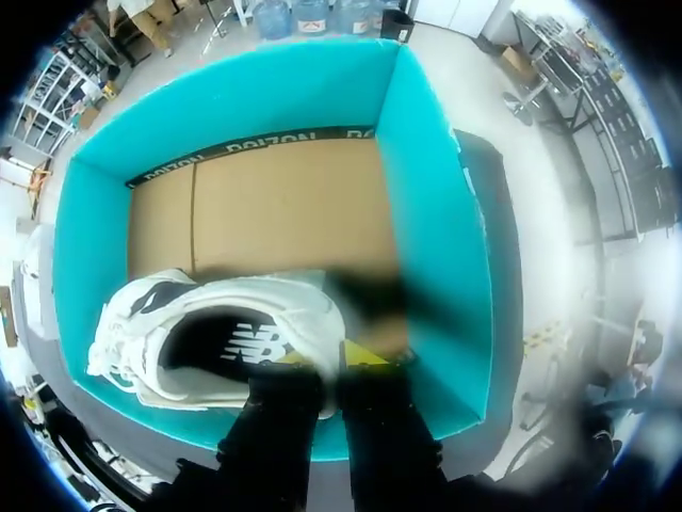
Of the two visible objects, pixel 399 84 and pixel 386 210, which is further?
pixel 386 210

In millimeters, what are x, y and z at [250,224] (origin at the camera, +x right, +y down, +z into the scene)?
(-98, -40, 251)

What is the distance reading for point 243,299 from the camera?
105 mm

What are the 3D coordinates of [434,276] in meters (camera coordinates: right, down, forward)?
(0.080, 0.014, 0.168)

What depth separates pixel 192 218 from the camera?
0.823 feet

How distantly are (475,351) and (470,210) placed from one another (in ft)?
0.28

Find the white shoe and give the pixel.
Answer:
(139, 332)

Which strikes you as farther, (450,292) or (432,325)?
(432,325)

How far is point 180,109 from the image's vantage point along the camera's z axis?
5.87 inches

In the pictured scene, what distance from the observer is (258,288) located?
11.0cm

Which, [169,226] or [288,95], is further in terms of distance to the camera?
[169,226]

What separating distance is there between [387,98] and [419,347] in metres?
0.26

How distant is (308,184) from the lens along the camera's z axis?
0.25 meters

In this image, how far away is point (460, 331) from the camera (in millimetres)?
131

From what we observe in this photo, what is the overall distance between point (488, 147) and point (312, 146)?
11.15 inches

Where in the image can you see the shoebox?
[437, 213]

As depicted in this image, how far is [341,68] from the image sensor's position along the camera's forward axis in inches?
5.80

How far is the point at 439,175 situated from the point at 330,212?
0.14 meters

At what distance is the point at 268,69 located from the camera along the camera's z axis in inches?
5.39
